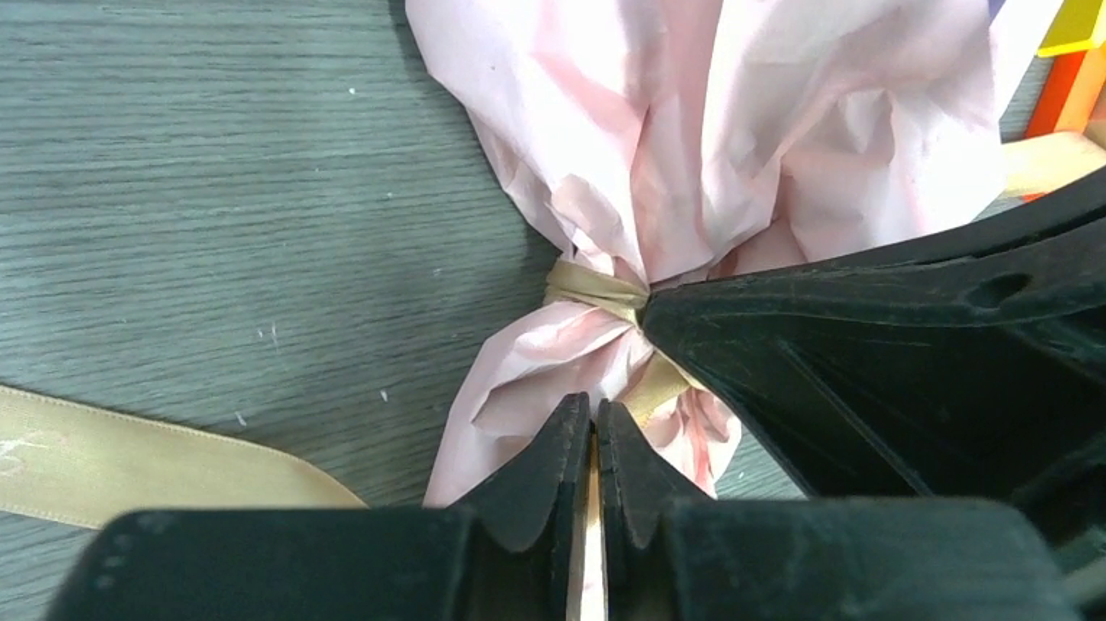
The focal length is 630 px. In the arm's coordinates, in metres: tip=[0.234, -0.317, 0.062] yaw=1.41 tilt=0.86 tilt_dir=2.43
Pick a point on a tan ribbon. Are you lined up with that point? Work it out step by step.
Tan ribbon: pixel (582, 285)
Spot straight below the gripper: (508, 375)
Error right in the picture ~ 0.007 m
Error up in the picture ~ 0.030 m
Picture right, in the arm's axes = (cos(yaw), sin(yaw)) = (cos(1.41), sin(1.41)) = (0.160, 0.987)
Picture up, in the arm's axes = (-sin(yaw), cos(yaw)) = (-0.987, 0.160)
Move = error right * picture right + error up * picture up = 0.007 * (0.160, 0.987) + 0.030 * (-0.987, 0.160) = (-0.028, 0.012) m
Target = tip + move = (0.234, -0.317) + (-0.028, 0.012) = (0.206, -0.305) m
Distance to move = sqrt((-0.028)**2 + 0.012**2) = 0.030 m
Lined up (within 0.02 m)? 0.030 >= 0.02, so no
